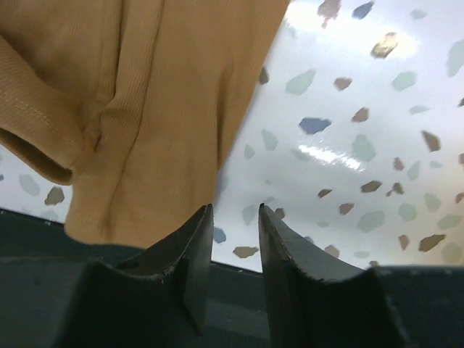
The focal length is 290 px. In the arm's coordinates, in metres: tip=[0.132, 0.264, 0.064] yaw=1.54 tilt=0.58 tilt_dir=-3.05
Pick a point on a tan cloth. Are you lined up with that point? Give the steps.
Tan cloth: at (126, 93)
Going straight down, the gripper lands at: (242, 180)
Error right in the picture ≈ -0.072 m
Error up in the picture ≈ 0.059 m
Picture right, in the arm's axes = (cos(yaw), sin(yaw)) = (cos(1.54), sin(1.54)) = (0.031, 1.000)
Picture up, in the arm's axes = (-sin(yaw), cos(yaw)) = (-1.000, 0.031)
Move = error right × picture right + error up × picture up = -0.072 × (0.031, 1.000) + 0.059 × (-1.000, 0.031) = (-0.061, -0.070) m
New position = tip + move = (0.132, 0.264) + (-0.061, -0.070) = (0.071, 0.194) m
Length of the move = √((-0.061)² + (-0.070)²) = 0.093 m
Lined up (within 0.02 m)? 0.093 ≥ 0.02, so no
